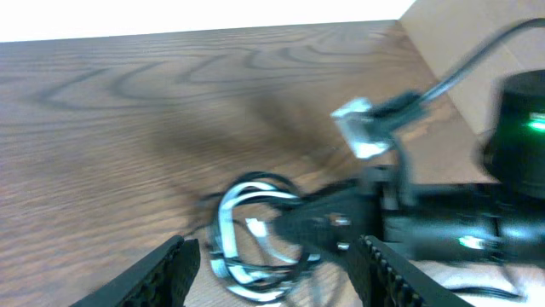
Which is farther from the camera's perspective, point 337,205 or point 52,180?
point 52,180

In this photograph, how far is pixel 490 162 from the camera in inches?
6.52

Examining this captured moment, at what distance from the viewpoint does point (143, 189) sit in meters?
0.382

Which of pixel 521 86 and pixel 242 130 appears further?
pixel 242 130

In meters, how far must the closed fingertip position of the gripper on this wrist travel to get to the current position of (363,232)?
0.114

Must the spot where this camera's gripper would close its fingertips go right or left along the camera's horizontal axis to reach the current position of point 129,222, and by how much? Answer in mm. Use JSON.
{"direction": "left", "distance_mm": 190}

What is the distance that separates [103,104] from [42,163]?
11.2 cm

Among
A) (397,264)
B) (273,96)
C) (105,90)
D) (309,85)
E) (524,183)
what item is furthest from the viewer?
(309,85)

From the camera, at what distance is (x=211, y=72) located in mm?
503

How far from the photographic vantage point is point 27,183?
0.336 meters

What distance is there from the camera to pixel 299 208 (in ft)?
0.715

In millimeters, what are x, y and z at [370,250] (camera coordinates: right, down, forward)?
(31, 31, 88)

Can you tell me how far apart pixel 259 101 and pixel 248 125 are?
2.31 inches

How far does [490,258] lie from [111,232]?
15.15 inches

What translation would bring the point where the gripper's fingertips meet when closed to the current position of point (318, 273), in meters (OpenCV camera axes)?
(0.070, 0.152, 0.334)

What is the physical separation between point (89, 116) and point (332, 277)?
43.6 cm

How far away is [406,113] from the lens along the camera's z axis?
183mm

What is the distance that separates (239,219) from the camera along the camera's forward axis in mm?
414

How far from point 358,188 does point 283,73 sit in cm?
41.7

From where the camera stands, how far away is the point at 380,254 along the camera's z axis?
81 millimetres

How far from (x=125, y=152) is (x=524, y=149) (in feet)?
1.394

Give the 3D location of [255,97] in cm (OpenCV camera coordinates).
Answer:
(-3.5, -10.5, 51.8)

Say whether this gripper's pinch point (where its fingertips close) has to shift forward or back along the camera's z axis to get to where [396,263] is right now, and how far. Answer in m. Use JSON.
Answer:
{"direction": "back", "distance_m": 0.021}

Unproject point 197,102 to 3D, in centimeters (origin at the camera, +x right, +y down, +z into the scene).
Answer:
(-13.0, -8.6, 46.8)

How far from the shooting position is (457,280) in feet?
1.714

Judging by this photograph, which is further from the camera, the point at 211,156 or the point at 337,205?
the point at 211,156

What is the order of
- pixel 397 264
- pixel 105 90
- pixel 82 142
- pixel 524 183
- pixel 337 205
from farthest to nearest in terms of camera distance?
pixel 105 90 → pixel 82 142 → pixel 337 205 → pixel 524 183 → pixel 397 264
